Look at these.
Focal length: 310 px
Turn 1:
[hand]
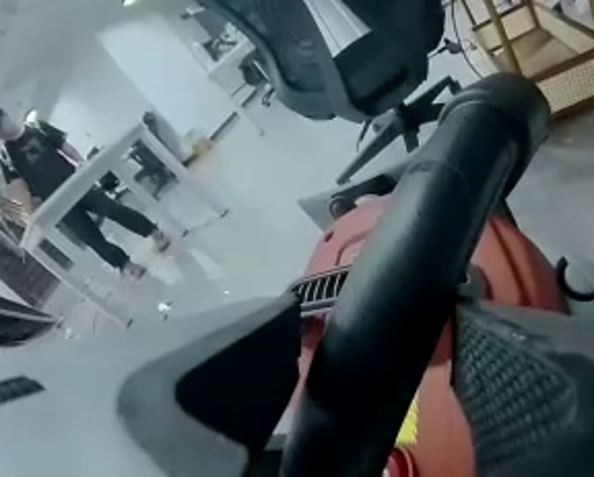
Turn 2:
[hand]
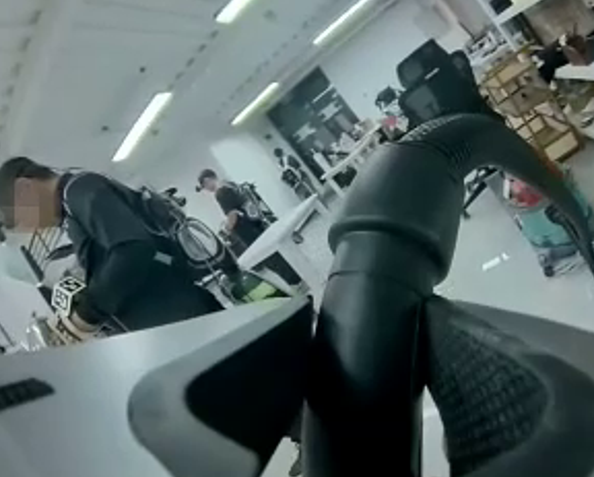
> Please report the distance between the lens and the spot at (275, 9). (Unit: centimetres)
335.1
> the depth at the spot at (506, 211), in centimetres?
164.6
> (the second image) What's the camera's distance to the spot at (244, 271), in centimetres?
120.2
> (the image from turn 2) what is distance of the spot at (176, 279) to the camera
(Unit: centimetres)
102.8
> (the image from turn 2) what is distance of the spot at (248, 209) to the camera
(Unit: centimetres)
321.0
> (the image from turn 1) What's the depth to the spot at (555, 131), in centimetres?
59.8
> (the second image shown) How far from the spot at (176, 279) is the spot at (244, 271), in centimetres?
25.7
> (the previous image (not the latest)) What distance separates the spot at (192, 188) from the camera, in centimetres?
185.6
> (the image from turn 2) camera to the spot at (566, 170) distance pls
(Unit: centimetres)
90.4
